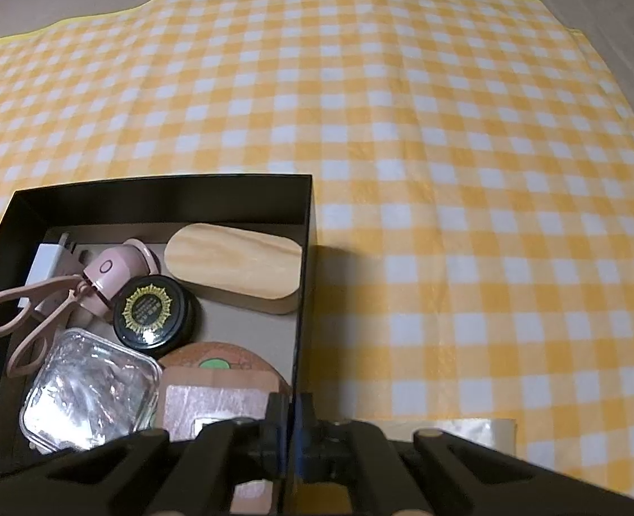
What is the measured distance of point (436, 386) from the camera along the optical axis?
22.0 centimetres

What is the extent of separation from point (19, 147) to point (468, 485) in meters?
0.469

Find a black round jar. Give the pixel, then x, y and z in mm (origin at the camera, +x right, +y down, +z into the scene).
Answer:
(152, 312), at (-94, 30, 227)

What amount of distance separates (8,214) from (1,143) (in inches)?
8.98

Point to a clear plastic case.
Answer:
(90,391)

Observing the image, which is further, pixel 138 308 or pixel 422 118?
pixel 422 118

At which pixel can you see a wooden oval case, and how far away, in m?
(236,268), 0.232 m

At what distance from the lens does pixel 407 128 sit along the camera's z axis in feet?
1.035

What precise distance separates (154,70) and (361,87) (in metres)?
0.212

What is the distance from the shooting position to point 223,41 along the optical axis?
1.294ft

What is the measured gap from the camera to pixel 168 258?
0.238 metres

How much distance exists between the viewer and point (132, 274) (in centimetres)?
24.4

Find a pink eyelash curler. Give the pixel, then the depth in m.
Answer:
(108, 273), 0.240 m

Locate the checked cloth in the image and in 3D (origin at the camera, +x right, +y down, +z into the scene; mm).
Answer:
(452, 161), at (102, -74, 300)

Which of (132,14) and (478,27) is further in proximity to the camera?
(132,14)

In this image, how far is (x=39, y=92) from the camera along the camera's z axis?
39.2 centimetres

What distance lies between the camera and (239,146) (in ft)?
1.031

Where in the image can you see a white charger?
(44,261)

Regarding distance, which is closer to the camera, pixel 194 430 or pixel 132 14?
pixel 194 430

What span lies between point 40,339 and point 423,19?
1.542 feet

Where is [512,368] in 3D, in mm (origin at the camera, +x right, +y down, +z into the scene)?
(116, 62, 222)

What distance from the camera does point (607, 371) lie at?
0.215 metres

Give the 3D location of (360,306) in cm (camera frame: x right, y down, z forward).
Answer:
(2.6, 2.8, 24.5)
